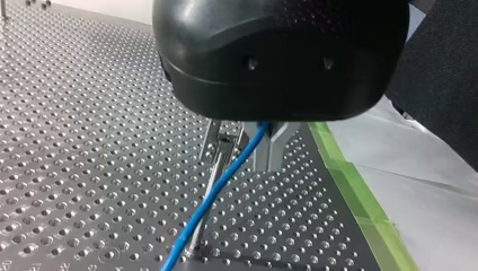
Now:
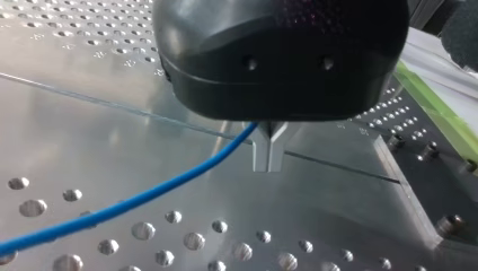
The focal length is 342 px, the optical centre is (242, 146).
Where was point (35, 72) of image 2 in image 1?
out of view
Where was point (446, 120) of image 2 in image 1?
[377, 228]
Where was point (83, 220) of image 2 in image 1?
out of view
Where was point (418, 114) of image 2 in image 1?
[351, 231]
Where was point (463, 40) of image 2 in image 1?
[401, 88]
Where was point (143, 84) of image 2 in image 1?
out of view
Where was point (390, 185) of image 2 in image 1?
out of view
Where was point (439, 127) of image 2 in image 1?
[369, 242]
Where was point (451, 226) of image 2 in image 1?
out of view
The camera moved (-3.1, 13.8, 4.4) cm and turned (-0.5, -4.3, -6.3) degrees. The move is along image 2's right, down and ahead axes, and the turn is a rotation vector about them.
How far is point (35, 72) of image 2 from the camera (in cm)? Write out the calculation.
Same point in image 1: out of view, so can't triangulate
Estimated depth ≈ 19.2 cm
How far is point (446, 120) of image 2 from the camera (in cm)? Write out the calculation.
Same point in image 1: (377, 228)
Lens distortion: small
Without the rotation = (377, 228) rotated by (0.5, 4.3, 6.3) degrees = (397, 244)
Parallax in y = 244 - 120 = 124 px
Pixels from centre = 244 - 146 = 98 px
Depth = (focal length · move down - pixels from centre · move ahead) / parallax = (342 · 13.8 - 98 · 4.4) / 124 = (4719.6 - 431.2) / 124 = 4288.4 / 124 = 34.6 cm
